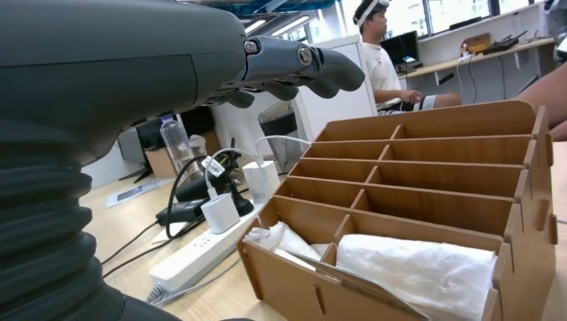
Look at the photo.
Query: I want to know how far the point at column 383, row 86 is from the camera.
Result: 1.38 meters
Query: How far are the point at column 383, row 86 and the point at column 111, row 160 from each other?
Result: 1.27 meters
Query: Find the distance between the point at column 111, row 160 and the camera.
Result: 1.21 meters
